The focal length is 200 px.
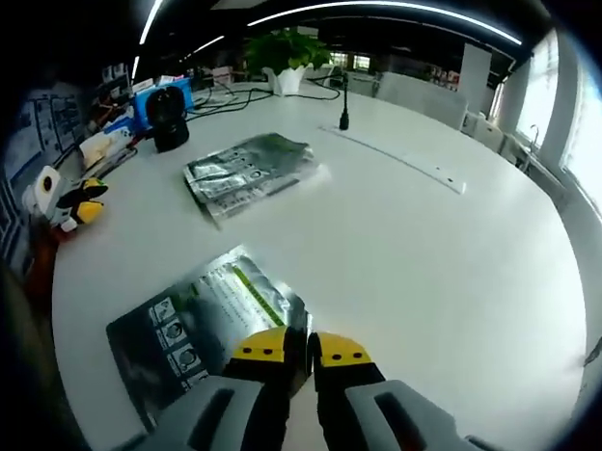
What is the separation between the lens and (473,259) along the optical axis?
0.156 metres

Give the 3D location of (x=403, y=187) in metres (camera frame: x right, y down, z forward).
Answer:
(0.134, -0.051, 0.241)

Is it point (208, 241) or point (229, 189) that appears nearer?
point (208, 241)

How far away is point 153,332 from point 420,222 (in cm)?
27.0

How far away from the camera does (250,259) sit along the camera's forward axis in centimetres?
15.9

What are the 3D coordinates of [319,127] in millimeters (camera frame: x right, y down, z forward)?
(37, -203, 389)

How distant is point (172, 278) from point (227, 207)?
0.087m

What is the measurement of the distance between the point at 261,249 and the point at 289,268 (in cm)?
3.1

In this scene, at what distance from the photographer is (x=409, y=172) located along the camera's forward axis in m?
0.272

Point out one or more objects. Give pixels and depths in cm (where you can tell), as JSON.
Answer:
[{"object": "white table", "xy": [454, 274], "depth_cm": 14.7}, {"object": "potted plant", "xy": [284, 55]}, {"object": "black scanner stand", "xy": [168, 118], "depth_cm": 30.3}]

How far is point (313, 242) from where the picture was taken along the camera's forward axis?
176mm

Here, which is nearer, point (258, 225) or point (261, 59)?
point (258, 225)

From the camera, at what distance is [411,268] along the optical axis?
0.155 meters

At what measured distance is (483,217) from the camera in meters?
0.205

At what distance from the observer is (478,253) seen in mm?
161

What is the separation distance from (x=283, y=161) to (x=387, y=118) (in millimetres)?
445

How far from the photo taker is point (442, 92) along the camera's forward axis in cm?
60.5

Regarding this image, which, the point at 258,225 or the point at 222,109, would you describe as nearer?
the point at 258,225
